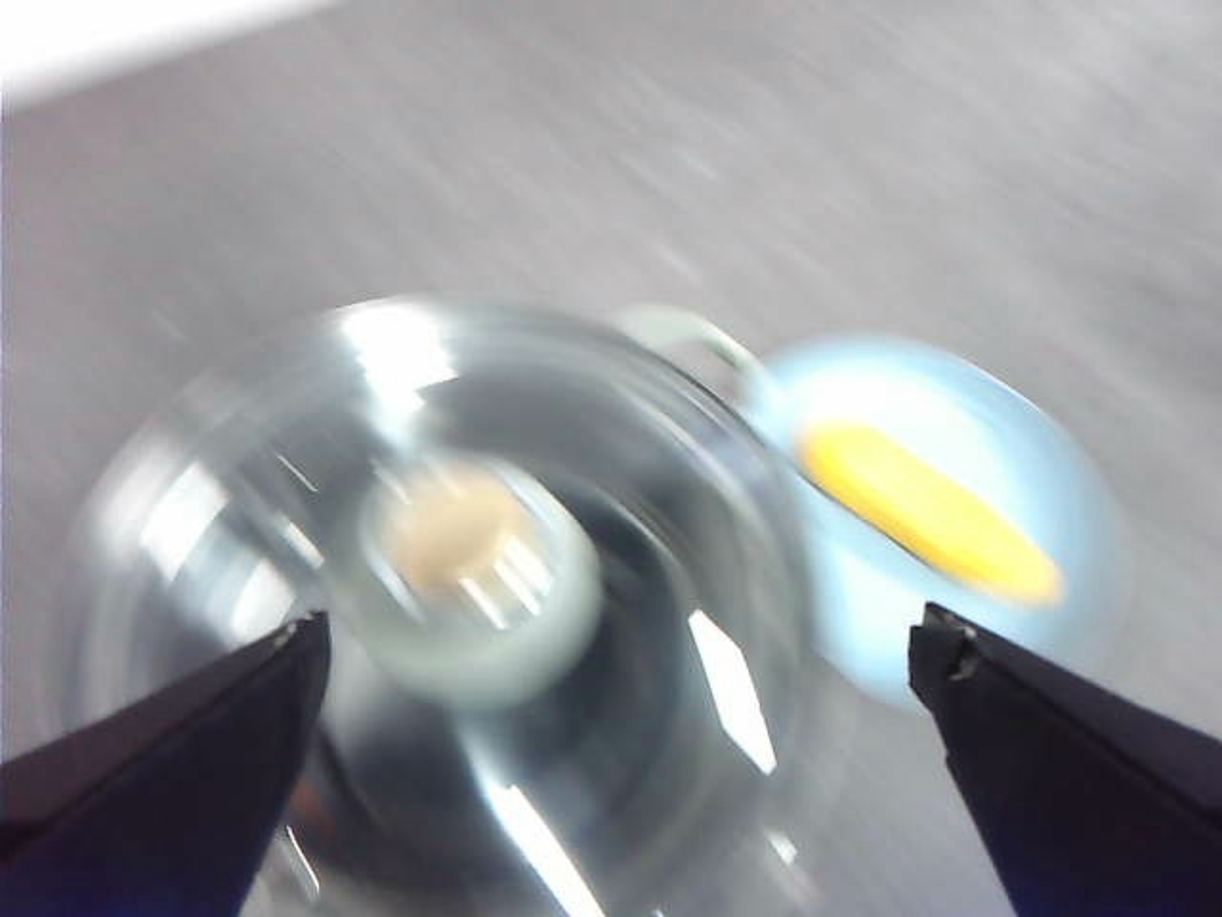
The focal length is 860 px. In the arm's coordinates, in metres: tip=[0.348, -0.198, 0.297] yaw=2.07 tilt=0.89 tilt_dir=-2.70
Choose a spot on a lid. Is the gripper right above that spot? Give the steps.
Lid: at (545, 539)
Spot straight below the gripper: (583, 834)
Gap right in the picture ~ -0.015 m
Gap up in the picture ~ 0.060 m
Picture right, in the arm's axes = (cos(yaw), sin(yaw)) = (cos(2.07), sin(2.07)) = (-0.479, 0.878)
Picture up, in the arm's axes = (-sin(yaw), cos(yaw)) = (-0.878, -0.479)
Move = gap right * picture right + gap up * picture up = -0.015 * (-0.479, 0.878) + 0.060 * (-0.878, -0.479) = (-0.045, -0.042) m
New position = tip + move = (0.348, -0.198) + (-0.045, -0.042) = (0.303, -0.240) m
Length of the move = sqrt((-0.045)**2 + (-0.042)**2) = 0.062 m
Lined up (within 0.02 m)? 0.062 >= 0.02, so no
